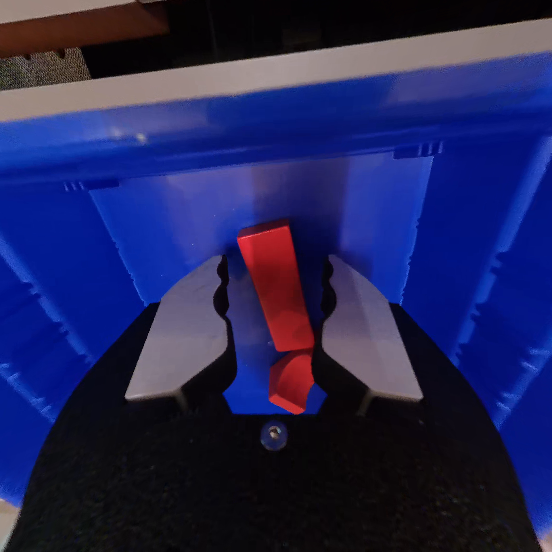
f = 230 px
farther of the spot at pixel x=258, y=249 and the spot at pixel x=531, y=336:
the spot at pixel x=258, y=249
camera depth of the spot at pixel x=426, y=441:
5.1 centimeters
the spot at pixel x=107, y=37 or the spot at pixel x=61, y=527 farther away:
the spot at pixel x=107, y=37
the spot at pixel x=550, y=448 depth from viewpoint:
7.6 centimeters
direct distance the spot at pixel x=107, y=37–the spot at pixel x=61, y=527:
17.7 centimeters
